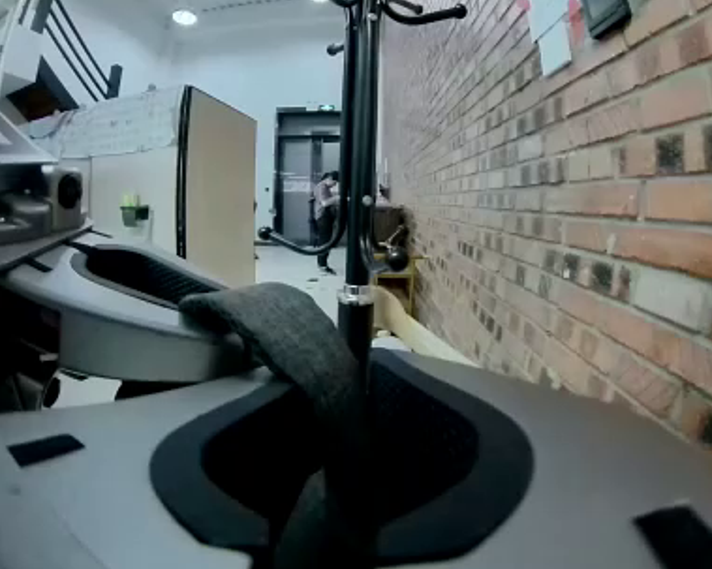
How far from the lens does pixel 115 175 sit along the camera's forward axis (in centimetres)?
135.1

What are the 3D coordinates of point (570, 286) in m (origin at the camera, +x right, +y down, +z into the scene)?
(0.383, 0.020, 0.447)

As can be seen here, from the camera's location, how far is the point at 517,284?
63.9cm

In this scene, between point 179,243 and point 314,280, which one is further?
point 314,280

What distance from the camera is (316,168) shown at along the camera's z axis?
14.292ft

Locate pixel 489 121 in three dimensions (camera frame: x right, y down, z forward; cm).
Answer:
(39.9, -46.3, 68.9)

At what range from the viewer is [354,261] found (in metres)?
0.352

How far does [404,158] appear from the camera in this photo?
85.14 inches

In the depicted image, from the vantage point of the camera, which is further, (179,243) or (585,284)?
(179,243)

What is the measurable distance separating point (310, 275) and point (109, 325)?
134.25 inches

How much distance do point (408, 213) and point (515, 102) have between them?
155.4 cm

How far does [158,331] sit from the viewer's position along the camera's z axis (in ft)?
0.272

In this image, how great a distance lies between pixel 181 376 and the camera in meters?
0.092

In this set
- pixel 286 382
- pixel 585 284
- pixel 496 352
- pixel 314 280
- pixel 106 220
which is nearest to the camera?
pixel 286 382

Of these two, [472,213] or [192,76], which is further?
[192,76]

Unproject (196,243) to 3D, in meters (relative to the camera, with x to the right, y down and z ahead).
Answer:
(-0.973, -0.218, 1.588)

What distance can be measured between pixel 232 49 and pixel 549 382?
5696 millimetres

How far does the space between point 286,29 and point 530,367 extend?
544.9 cm

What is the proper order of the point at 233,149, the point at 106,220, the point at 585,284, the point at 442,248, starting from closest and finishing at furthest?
the point at 585,284 → the point at 442,248 → the point at 106,220 → the point at 233,149

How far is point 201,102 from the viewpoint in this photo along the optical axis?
1331 millimetres

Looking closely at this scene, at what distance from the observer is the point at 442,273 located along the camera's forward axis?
1.269m

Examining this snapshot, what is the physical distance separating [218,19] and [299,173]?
3.313 metres

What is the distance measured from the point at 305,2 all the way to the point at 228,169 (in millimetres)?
4164
